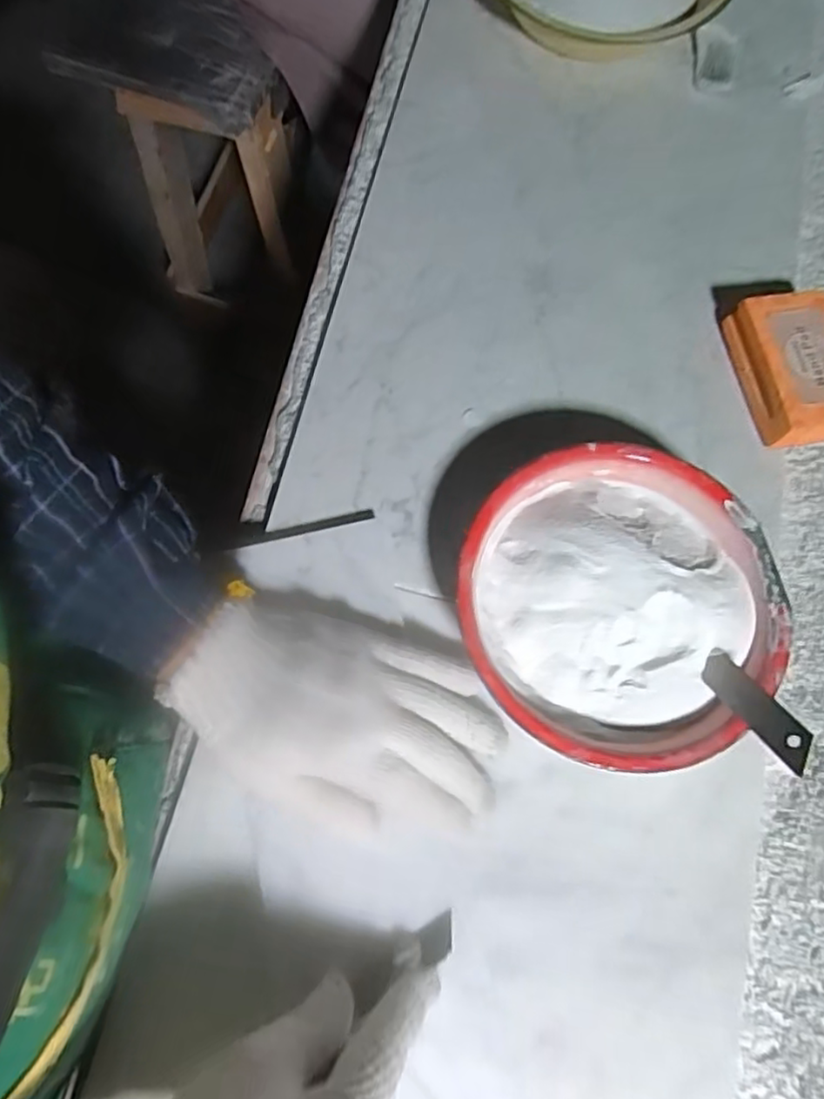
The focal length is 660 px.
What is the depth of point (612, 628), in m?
0.335
